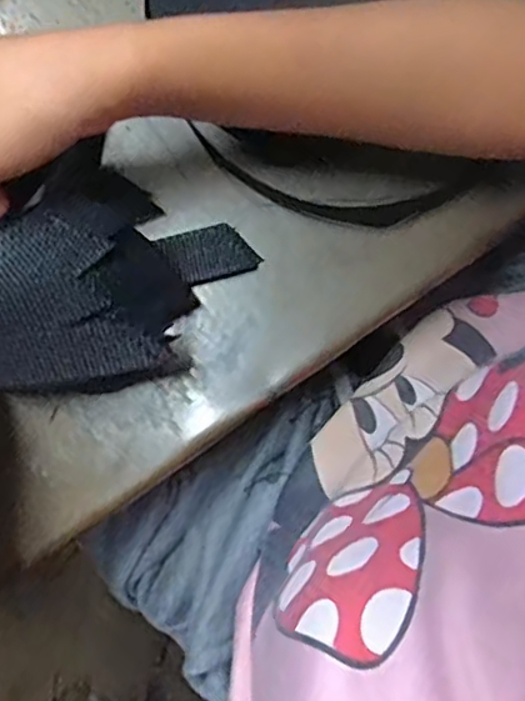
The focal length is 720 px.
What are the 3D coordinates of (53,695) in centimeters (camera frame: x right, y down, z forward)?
(-29.6, 46.2, 110.4)

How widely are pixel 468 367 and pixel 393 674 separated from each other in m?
0.221

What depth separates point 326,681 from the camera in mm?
259

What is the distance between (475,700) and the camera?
0.735 feet

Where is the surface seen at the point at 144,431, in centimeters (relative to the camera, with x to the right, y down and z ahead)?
(-6.1, 3.7, 37.5)

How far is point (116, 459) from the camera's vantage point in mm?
373

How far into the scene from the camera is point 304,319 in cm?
38.6

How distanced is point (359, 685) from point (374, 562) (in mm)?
46

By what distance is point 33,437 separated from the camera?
37.2 cm

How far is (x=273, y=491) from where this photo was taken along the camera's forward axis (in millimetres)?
471

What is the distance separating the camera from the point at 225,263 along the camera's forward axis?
376mm

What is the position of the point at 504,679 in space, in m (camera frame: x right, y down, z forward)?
(0.065, 0.086, 0.225)

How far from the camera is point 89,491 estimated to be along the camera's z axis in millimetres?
372

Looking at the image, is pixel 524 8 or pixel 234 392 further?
pixel 234 392

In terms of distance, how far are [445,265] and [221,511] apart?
0.222m

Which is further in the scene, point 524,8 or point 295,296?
point 295,296

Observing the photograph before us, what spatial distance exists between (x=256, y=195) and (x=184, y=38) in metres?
0.135

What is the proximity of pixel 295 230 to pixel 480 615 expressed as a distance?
20.4 cm

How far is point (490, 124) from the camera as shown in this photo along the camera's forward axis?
30.6 centimetres

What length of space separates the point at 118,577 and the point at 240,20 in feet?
1.349
